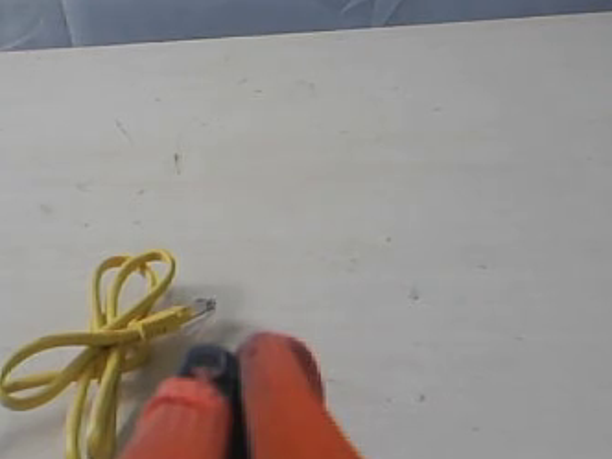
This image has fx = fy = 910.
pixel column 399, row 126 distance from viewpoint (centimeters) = 57
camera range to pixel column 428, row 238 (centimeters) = 47
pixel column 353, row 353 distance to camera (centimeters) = 41
